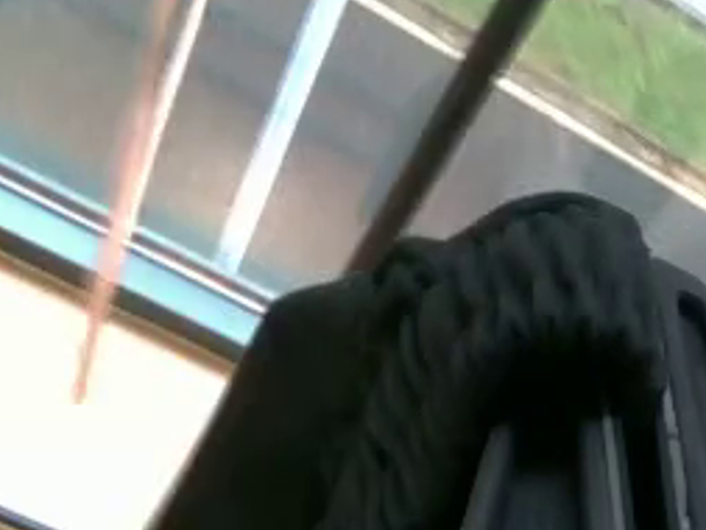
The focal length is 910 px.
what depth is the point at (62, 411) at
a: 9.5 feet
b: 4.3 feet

b

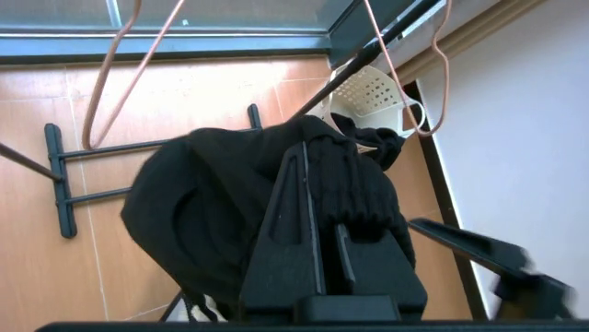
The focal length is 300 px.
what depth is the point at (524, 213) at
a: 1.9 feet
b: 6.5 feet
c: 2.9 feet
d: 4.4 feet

d

